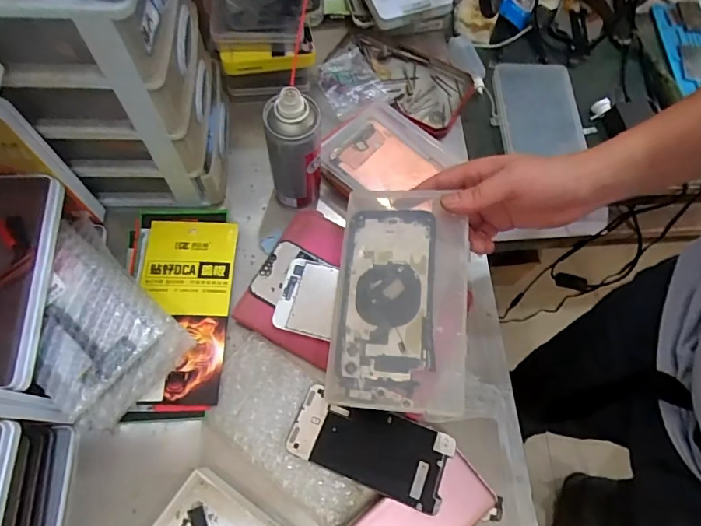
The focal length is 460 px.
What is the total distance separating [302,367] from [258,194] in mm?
199

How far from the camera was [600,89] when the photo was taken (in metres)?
0.680

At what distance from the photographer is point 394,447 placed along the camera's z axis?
413mm

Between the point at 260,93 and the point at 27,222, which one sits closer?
the point at 27,222

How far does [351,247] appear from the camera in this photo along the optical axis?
0.407 meters

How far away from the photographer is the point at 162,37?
1.120 ft

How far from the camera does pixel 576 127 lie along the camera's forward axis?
23.62 inches

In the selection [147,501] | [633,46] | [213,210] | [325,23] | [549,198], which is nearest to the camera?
[549,198]

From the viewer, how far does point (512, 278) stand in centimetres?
129.3

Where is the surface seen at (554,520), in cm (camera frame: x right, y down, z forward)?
(48.0, 60.6, 108.5)

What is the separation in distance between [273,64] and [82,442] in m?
0.420

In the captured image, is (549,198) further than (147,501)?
No

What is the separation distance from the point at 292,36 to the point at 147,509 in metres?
0.478

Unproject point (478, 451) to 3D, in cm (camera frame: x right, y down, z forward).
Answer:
(12.0, 17.6, 43.0)

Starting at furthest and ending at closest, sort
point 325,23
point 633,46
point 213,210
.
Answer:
point 633,46 > point 325,23 > point 213,210

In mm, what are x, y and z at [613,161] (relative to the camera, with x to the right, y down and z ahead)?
(206, -80, 361)

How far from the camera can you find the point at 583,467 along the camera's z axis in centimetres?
114.9

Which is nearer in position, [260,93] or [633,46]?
[260,93]

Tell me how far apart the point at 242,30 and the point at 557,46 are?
452 mm

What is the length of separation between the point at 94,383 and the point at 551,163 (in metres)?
0.402

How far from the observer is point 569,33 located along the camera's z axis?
668 millimetres

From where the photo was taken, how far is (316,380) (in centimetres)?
44.4
